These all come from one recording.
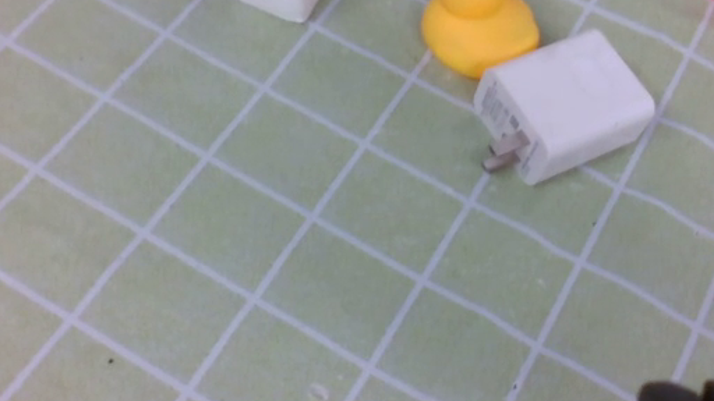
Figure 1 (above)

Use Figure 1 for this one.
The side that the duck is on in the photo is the right.
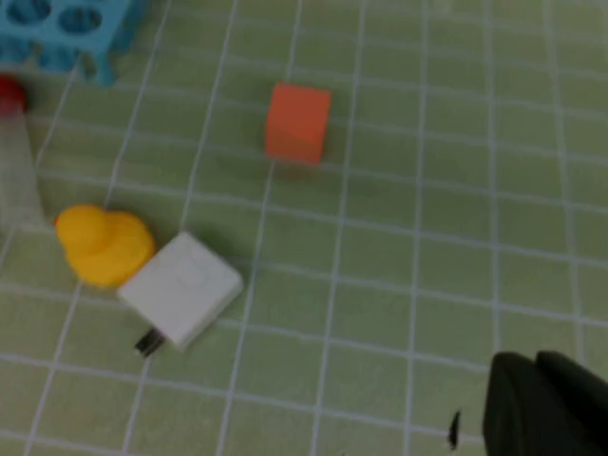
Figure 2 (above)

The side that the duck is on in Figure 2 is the left.
